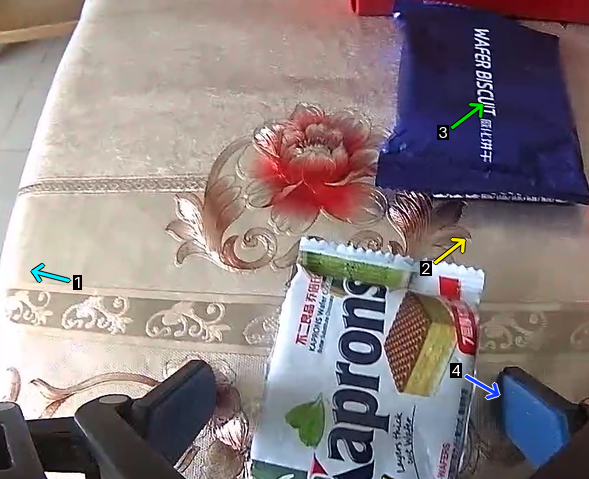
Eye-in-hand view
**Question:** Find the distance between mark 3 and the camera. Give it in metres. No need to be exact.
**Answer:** 0.18

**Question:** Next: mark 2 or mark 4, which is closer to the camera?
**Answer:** mark 4

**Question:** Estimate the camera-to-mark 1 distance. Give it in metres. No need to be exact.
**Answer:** 0.19

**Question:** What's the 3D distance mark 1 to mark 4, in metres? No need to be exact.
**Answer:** 0.17

